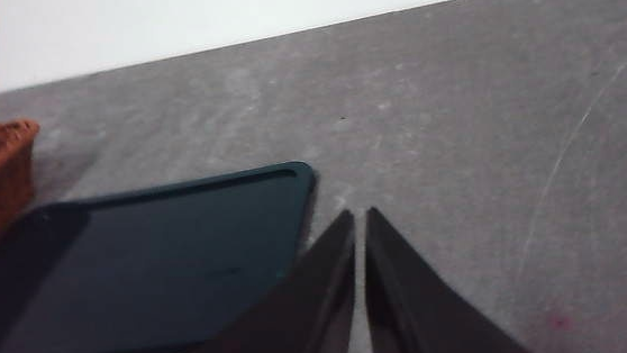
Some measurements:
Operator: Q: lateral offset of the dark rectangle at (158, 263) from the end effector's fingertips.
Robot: 137 mm to the left
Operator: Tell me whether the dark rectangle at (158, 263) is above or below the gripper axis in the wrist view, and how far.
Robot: 157 mm down
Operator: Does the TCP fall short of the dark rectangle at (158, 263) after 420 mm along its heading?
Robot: No
